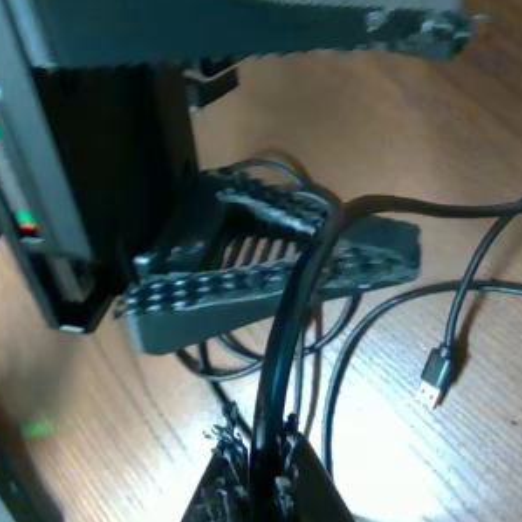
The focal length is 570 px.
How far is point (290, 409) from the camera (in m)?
0.338
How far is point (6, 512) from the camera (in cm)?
41.1
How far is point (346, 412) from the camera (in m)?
0.323
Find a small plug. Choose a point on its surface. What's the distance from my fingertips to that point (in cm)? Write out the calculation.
Where the fingertips would meet: pixel (248, 486), depth ≈ 9.5 cm
Small plug: pixel (442, 362), depth ≈ 29.5 cm
Ahead = object depth − fingertip depth = 29.5 − 9.5 = 20.0 cm
Right of the fingertips ≈ 10.1 cm
Down from the fingertips ≈ 0.9 cm
Straight-line distance = √(ahead² + right² + down²) = √(20.0² + 10.1² + 0.9²) = 22.4 cm
